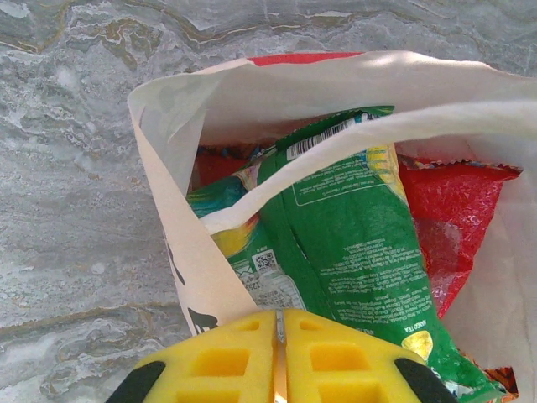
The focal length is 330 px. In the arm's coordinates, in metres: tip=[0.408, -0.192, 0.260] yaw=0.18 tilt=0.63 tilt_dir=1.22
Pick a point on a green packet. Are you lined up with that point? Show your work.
Green packet: at (336, 248)
Spot straight below the gripper: (191, 258)
Offset right in the picture ≈ 0.042 m
Offset up in the picture ≈ 0.020 m
Picture right, in the arm's axes = (cos(yaw), sin(yaw)) = (cos(0.18), sin(0.18)) = (0.984, 0.179)
Picture up, in the arm's axes = (-sin(yaw), cos(yaw)) = (-0.179, 0.984)
Move = offset right × picture right + offset up × picture up = 0.042 × (0.984, 0.179) + 0.020 × (-0.179, 0.984) = (0.038, 0.027) m
Goal = tip + move = (0.408, -0.192) + (0.038, 0.027) = (0.446, -0.165) m
Length of the move = √(0.038² + 0.027²) = 0.047 m
Lined up (within 0.02 m)? 0.047 ≥ 0.02, so no
